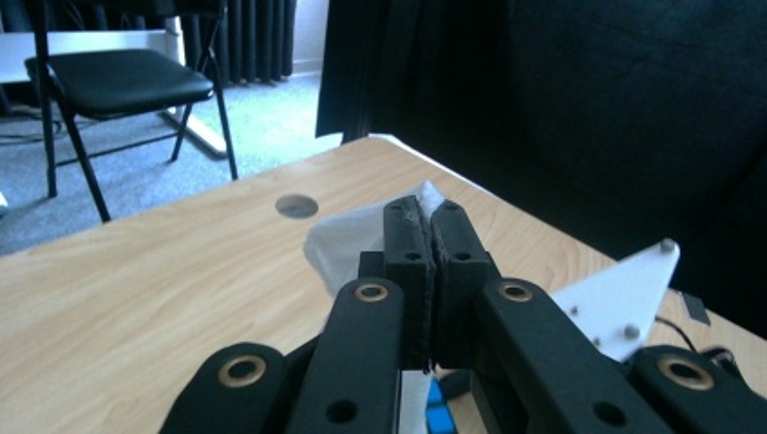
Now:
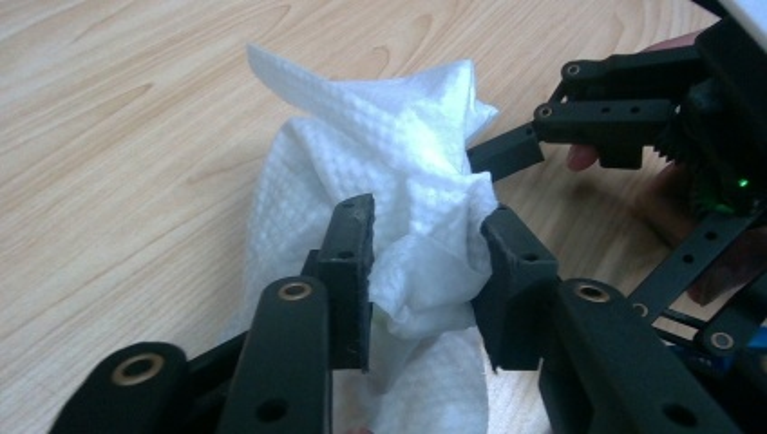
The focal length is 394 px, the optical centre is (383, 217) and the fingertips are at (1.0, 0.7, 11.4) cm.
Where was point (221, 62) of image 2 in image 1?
[294, 307]
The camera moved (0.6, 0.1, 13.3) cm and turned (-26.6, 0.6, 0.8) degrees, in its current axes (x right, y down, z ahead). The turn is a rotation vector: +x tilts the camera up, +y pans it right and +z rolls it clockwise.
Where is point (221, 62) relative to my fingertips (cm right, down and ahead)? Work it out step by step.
Same point in image 1: (294, 307)
Lens distortion: small
With the camera's turn undone = (294, 307) rotated by (26.6, -0.6, -0.8) degrees = (289, 122)
Disparity in x = 289 - 221 = 68 px
Pixels from centre = 289 - 383 = -94 px
Depth = (focal length × move right - pixels from centre × move ahead) / disparity = (394 × 0.6 - (-94) × 13.3) / 68 = (236.4 - (-1250.2)) / 68 = 1486.6 / 68 = 21.9 cm
Right of the camera = (x - centre x) × depth / focal length = (221 - 383) × 21.9 / 394 = -9.0 cm
Down from the camera = (y - centre y) × depth / focal length = (62 - 217) × 21.9 / 394 = -8.6 cm
Offset = (right, down, depth) - fingertips = (-9.0, -8.6, 21.9) - (1.0, 0.7, 11.4) = (-10.0, -9.3, 10.5) cm
Between the fingers? no
